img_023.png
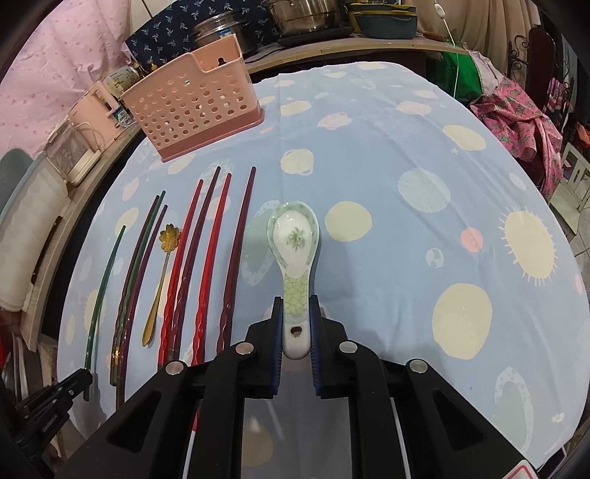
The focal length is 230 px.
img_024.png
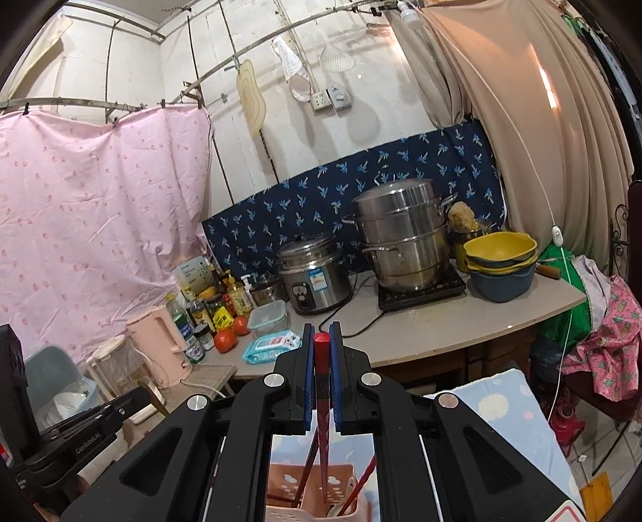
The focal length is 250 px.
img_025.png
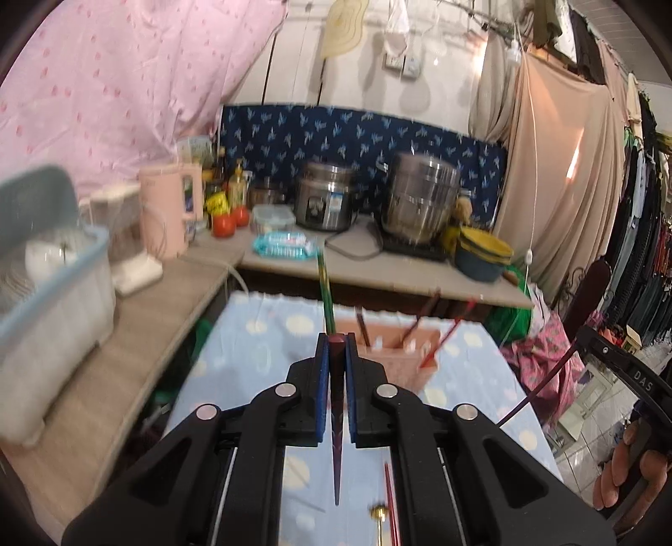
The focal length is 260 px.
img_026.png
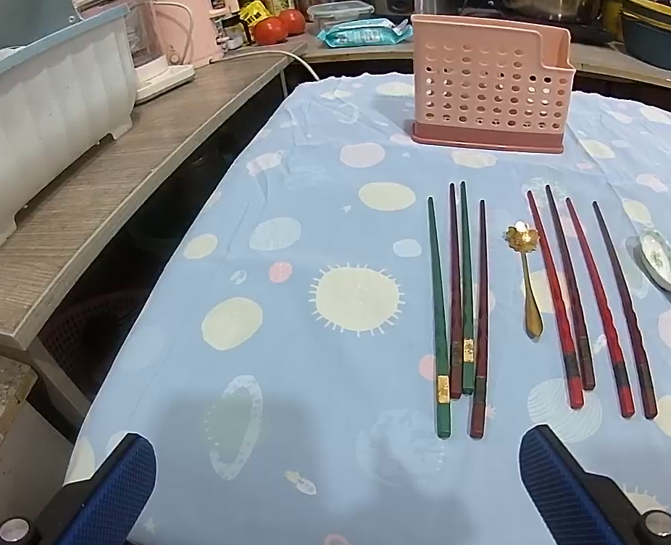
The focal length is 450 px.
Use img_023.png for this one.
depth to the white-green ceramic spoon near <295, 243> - 137 mm
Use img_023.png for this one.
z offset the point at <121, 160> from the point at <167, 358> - 323 mm
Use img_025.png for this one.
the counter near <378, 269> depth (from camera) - 814 mm
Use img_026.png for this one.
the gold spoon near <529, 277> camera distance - 324 mm
